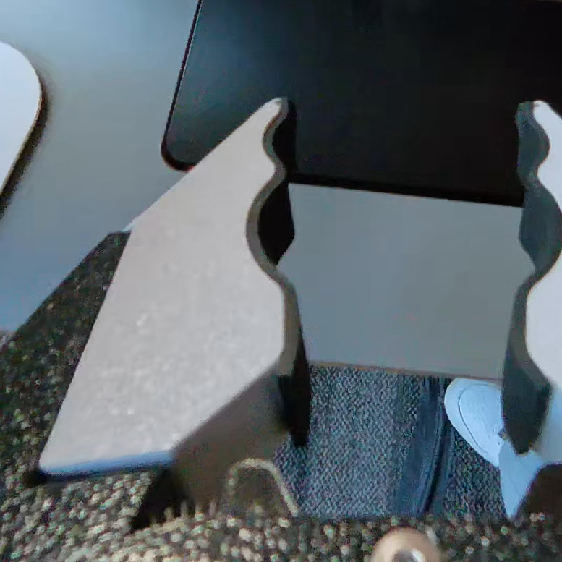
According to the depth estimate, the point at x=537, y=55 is 8.2 inches from the camera.
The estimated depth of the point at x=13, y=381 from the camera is 3.2 inches.
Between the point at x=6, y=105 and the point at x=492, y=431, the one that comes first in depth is the point at x=6, y=105.
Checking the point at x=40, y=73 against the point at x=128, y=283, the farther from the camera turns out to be the point at x=40, y=73.
